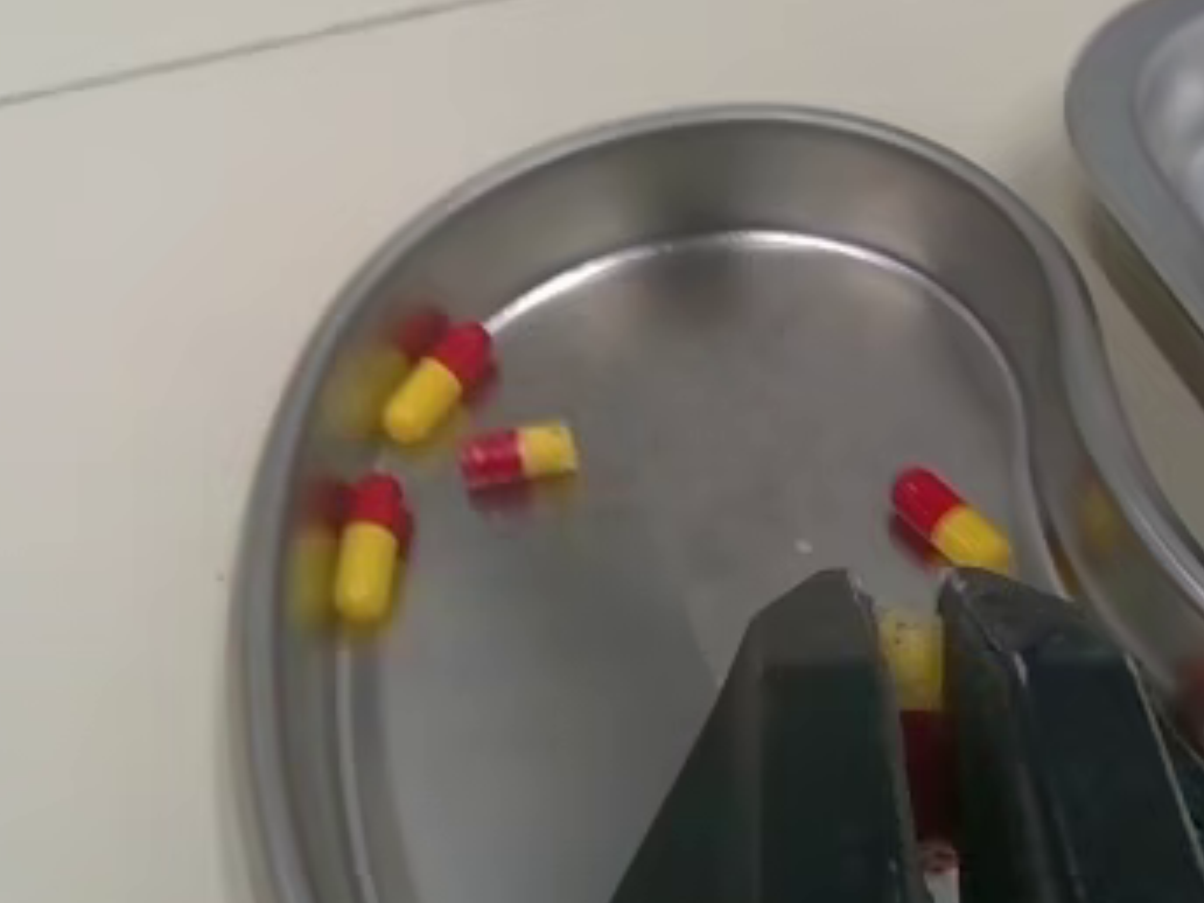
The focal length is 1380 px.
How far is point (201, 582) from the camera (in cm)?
18.6
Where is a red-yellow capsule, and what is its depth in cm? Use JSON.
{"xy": [540, 449], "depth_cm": 19.8}
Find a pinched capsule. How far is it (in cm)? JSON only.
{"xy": [950, 526], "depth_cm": 18.6}
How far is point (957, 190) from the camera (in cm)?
21.0
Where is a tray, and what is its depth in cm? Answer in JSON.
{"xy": [771, 306], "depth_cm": 21.5}
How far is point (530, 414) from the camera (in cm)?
20.6
